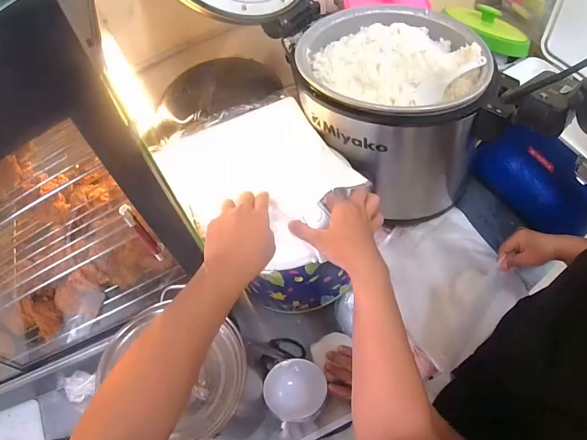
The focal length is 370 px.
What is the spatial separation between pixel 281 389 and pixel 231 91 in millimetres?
629

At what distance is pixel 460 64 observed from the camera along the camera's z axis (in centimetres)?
60.4

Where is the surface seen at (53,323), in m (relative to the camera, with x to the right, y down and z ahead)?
(-0.399, 0.173, 0.515)

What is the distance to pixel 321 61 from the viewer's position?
68.5 cm

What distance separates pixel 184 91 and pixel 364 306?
61.9cm

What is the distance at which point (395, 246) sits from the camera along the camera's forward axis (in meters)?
0.76

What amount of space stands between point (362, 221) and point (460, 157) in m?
0.33

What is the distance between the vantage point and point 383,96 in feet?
2.30

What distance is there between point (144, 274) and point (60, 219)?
17.4cm

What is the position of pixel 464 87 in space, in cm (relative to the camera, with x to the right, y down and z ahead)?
(31.4, -24.0, 59.9)

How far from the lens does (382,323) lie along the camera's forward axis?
398 mm

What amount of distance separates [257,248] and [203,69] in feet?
1.74

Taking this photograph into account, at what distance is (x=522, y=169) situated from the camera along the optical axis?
64.7cm

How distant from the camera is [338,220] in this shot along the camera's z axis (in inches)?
18.66

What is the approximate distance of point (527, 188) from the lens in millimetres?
659

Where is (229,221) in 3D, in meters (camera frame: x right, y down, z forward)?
(-0.077, 0.002, 0.441)

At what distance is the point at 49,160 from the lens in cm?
42.5
